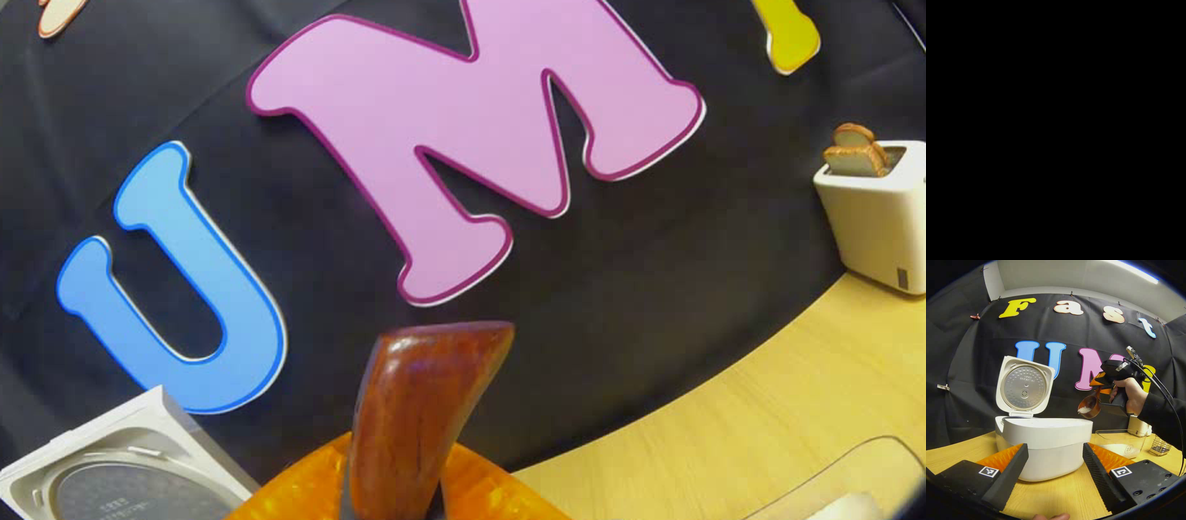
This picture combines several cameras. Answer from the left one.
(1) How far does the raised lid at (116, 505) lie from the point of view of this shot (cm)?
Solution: About 16.5 cm.
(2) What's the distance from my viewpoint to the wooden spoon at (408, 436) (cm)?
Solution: About 8.0 cm.
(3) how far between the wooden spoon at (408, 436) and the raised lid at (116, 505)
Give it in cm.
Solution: About 29.7 cm.
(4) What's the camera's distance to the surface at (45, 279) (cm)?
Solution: About 33.6 cm.
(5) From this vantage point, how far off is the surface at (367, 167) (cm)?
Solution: About 34.7 cm.
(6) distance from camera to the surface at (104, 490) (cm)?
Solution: About 16.1 cm.
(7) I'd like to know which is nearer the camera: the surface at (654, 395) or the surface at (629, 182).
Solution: The surface at (629, 182).
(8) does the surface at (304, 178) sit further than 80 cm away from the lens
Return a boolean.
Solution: False
